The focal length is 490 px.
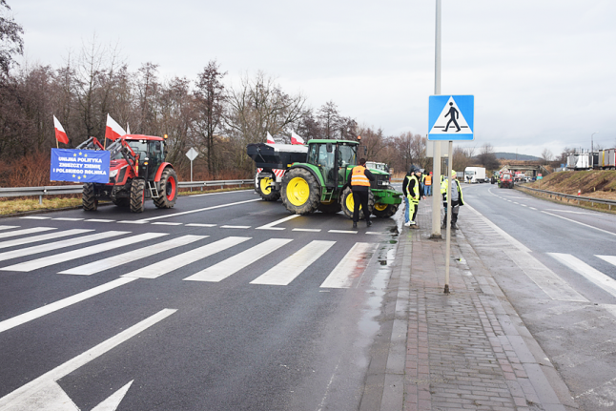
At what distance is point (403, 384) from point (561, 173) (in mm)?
80827

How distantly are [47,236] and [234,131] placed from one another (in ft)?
124

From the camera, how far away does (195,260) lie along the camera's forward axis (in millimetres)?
9365

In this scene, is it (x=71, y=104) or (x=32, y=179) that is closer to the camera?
(x=32, y=179)

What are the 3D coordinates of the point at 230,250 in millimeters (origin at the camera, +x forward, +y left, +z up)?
(10575, 1662, -961)

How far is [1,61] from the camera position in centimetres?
2430

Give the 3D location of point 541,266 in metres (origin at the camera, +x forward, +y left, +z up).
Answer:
(9.69, -4.65, -1.22)

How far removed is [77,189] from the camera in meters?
20.8

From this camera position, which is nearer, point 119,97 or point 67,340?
point 67,340

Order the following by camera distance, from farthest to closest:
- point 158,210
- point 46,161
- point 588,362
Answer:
1. point 46,161
2. point 158,210
3. point 588,362

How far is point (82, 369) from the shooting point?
435cm

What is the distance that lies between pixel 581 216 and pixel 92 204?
20.9 meters

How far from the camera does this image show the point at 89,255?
9583 mm

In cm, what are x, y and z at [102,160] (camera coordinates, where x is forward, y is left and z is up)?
(1642, 679, 148)

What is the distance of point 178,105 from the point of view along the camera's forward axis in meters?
44.7

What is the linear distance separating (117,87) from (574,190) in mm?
47739

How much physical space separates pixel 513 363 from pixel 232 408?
8.29 ft

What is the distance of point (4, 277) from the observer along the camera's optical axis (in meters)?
7.61

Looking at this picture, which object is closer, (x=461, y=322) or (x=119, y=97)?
(x=461, y=322)

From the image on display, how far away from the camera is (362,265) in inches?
370

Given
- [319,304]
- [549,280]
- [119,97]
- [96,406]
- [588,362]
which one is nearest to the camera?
[96,406]

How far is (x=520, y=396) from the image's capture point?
376 centimetres

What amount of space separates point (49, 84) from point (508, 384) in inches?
1626
